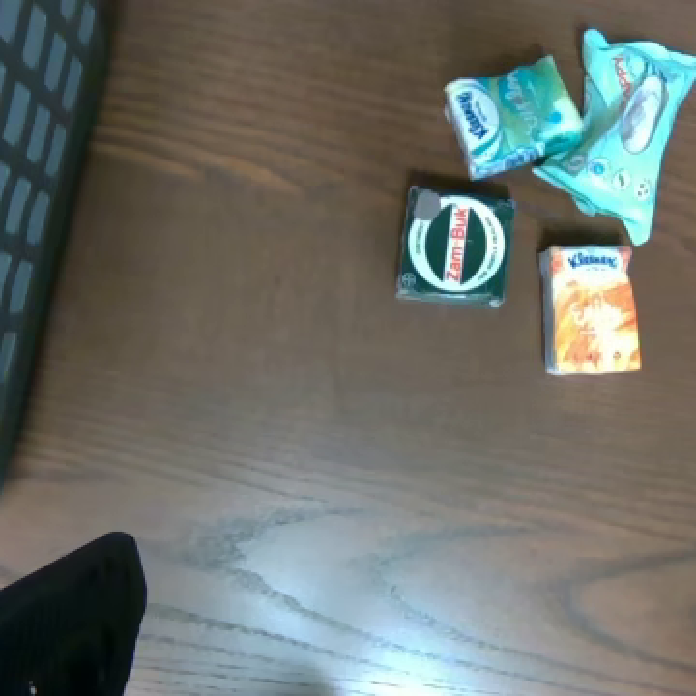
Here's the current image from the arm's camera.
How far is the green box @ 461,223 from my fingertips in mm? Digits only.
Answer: 287
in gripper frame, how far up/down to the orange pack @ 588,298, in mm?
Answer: down: 59
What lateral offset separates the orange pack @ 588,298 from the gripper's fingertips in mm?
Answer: right: 83
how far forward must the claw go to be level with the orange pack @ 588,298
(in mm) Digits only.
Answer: 262
